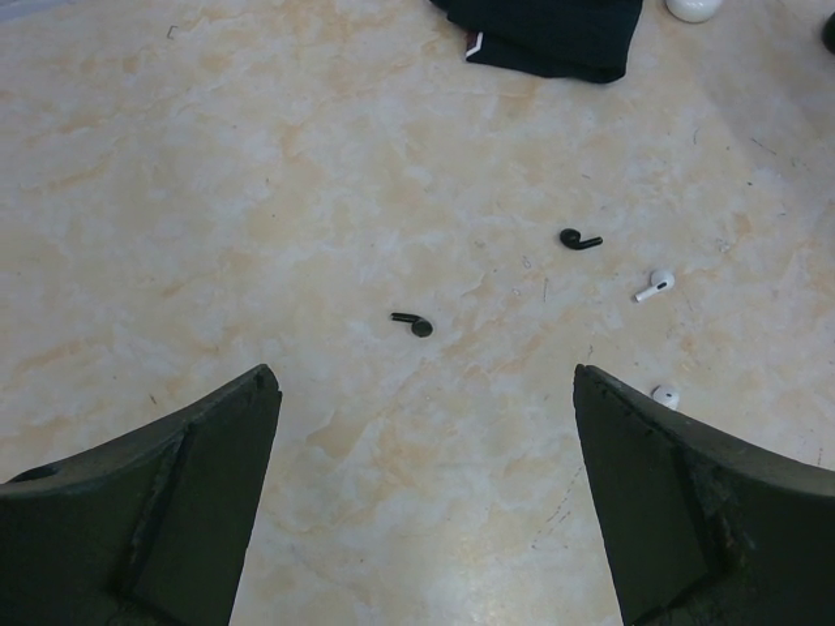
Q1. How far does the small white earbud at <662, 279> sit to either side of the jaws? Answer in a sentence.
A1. To be in line with the small white earbud at <662, 279>, the fingertips should slide 17.3cm to the right.

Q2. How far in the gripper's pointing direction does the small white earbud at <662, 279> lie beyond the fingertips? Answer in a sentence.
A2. The axial distance from the jaws to the small white earbud at <662, 279> is 18.1cm.

